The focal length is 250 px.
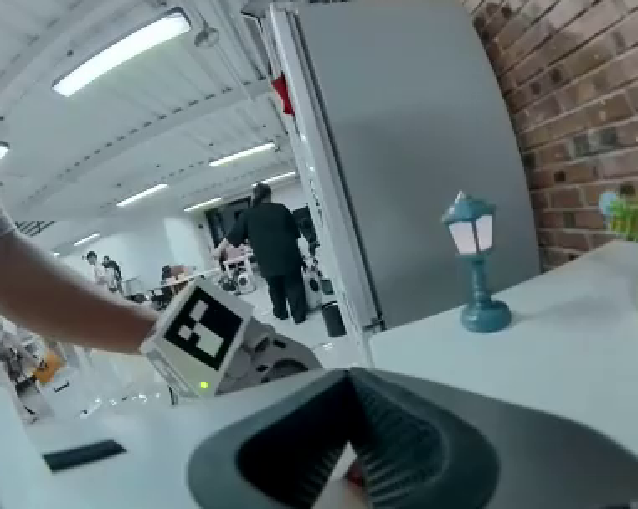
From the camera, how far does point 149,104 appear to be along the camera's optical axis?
2.414 meters

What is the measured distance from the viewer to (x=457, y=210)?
0.931ft

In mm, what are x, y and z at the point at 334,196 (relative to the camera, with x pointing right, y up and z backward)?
(31, 124, -533)

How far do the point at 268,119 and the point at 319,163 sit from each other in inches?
130.04

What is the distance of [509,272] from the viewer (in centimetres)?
54.6

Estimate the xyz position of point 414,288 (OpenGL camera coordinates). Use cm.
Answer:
(22.1, -8.2, -56.0)

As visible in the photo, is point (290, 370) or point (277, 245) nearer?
point (290, 370)

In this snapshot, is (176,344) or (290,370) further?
(290,370)

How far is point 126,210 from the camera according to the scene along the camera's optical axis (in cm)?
359.9

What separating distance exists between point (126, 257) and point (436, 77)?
15.585 feet

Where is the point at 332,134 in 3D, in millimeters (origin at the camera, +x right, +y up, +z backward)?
(26, 265, -525)

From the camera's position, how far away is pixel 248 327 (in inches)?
8.70

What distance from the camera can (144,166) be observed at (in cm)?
351.5

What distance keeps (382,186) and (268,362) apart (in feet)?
1.432

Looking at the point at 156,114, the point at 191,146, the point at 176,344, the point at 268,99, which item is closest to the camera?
the point at 176,344

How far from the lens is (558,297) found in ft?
0.920

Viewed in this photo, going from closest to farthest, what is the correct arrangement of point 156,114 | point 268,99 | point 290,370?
point 290,370 → point 156,114 → point 268,99

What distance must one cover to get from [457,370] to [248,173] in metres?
3.699

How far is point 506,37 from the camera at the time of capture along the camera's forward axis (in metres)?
0.433

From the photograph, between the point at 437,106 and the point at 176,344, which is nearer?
the point at 176,344

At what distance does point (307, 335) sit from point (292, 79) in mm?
2065

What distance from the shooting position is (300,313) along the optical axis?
262.8 cm

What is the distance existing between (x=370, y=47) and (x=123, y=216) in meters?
4.547
